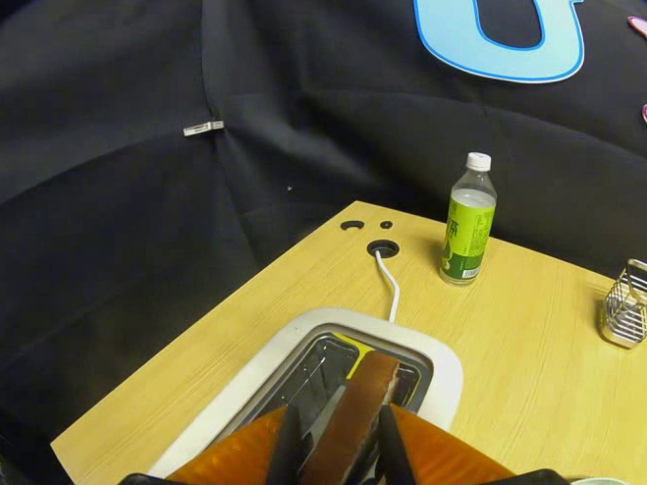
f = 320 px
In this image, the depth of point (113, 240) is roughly 22.2 inches.
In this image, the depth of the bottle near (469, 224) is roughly 15.6 inches.
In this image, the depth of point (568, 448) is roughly 7.5 inches.
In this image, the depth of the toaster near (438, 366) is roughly 6.1 inches.
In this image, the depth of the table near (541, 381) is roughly 11.1 inches.
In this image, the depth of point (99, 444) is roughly 9.4 inches.
